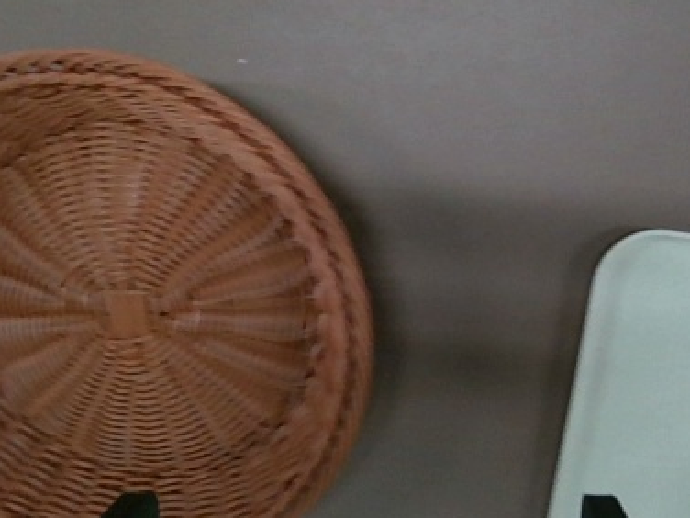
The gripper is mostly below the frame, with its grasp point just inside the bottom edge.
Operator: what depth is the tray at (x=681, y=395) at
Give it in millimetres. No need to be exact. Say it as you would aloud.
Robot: Four hundred nineteen millimetres.
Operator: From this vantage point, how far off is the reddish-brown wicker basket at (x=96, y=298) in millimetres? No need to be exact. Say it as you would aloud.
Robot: Four hundred twenty-two millimetres.
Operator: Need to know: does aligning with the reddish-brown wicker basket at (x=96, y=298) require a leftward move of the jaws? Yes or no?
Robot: Yes.
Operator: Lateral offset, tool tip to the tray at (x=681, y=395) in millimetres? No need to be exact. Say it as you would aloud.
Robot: One hundred sixty-three millimetres right.
